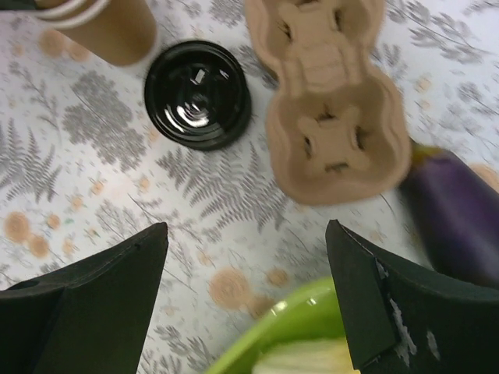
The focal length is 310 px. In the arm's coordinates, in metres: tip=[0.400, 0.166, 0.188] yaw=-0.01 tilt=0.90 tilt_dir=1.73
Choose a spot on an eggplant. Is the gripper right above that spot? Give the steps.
Eggplant: pixel (456, 226)
Going straight down, the gripper lands at: (283, 210)
Offset right in the picture ≈ 0.137 m
Offset up in the picture ≈ -0.008 m
Picture right, in the arm's axes = (cos(yaw), sin(yaw)) = (cos(-0.01), sin(-0.01)) = (1.000, -0.010)
Picture up, in the arm's axes = (-sin(yaw), cos(yaw)) = (0.010, 1.000)
Move = offset right × picture right + offset up × picture up = 0.137 × (1.000, -0.010) + (-0.008) × (0.010, 1.000) = (0.137, -0.009) m
Target = tip + move = (0.400, 0.166) + (0.137, -0.009) = (0.537, 0.157) m
Length of the move = √(0.137² + (-0.009)²) = 0.137 m
Lined up (within 0.02 m)? 0.137 ≥ 0.02, so no
